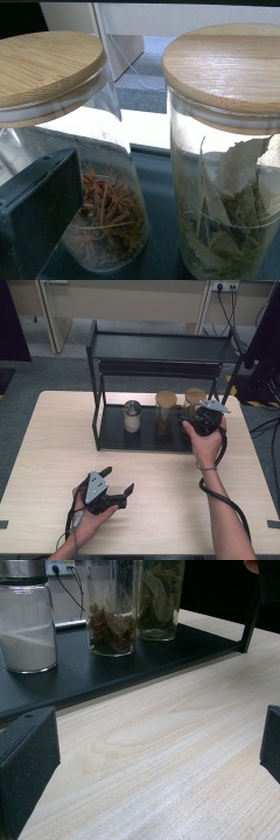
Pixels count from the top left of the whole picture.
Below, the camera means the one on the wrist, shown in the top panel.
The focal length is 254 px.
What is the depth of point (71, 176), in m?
0.084
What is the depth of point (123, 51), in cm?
176.1
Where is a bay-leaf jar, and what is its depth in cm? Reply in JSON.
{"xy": [245, 175], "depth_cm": 10.1}
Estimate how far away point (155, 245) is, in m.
0.206
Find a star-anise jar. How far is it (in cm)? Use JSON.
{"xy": [103, 215], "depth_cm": 14.8}
